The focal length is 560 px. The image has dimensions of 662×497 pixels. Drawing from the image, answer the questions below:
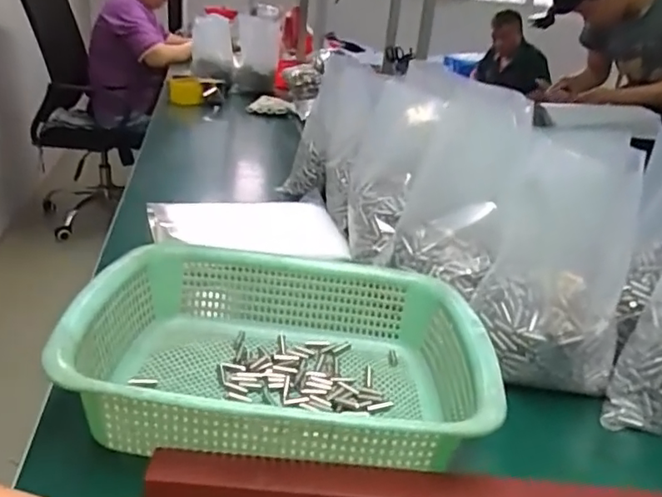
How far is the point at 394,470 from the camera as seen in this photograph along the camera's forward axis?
0.350m

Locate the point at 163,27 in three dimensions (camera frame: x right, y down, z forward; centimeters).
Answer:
(-75.3, -99.1, 249.5)

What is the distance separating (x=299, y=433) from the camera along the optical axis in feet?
1.120

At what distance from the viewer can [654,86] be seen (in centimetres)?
146.5

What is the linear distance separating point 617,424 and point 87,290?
1.458 ft

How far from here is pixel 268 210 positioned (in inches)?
31.61

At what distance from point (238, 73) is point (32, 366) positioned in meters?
1.206

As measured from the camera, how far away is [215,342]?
50.2 cm

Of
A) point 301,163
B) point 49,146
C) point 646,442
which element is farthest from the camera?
point 49,146

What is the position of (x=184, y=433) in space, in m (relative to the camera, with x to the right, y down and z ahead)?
(-0.091, 0.114, 0.343)

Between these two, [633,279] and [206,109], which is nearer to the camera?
[633,279]

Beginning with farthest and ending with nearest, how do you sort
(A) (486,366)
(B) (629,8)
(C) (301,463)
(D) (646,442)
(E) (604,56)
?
(E) (604,56)
(B) (629,8)
(D) (646,442)
(A) (486,366)
(C) (301,463)

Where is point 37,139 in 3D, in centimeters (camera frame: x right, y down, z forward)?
(-120.4, -44.6, 227.6)

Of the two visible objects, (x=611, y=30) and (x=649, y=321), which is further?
(x=611, y=30)

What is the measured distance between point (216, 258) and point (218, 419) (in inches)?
8.24

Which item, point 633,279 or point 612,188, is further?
point 633,279

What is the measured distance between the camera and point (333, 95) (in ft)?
2.721

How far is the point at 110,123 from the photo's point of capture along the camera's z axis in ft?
7.749

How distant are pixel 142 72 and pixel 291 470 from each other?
7.322 feet

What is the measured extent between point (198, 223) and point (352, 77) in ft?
0.994

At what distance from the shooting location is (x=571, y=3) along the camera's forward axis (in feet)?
4.785

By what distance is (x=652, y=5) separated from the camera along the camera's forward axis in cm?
143.0
